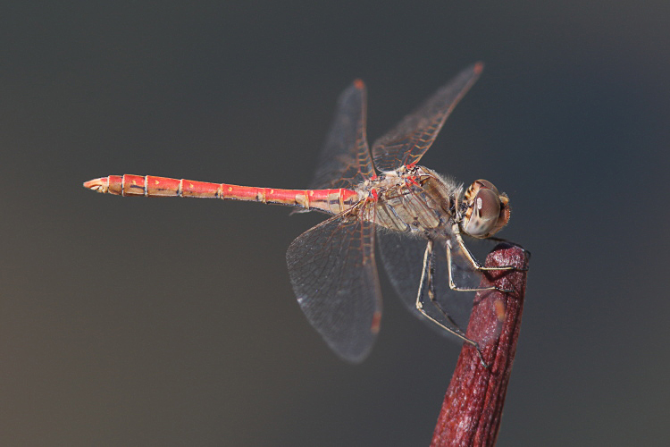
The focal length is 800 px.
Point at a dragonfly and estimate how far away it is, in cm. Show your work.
Position in the image: (370, 220)
Opposite edges: (84, 184), (502, 227)
Span in the image = sqrt((502 - 84)^2 + (227 - 184)^2) = 420 px
Actual span ≈ 3.9 cm
Distance = focal length * actual span / span in the image = 800 * 3.9 / 420 = 7.4 cm
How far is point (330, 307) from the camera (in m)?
0.07
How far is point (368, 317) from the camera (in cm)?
7.3
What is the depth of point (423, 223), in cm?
7.3
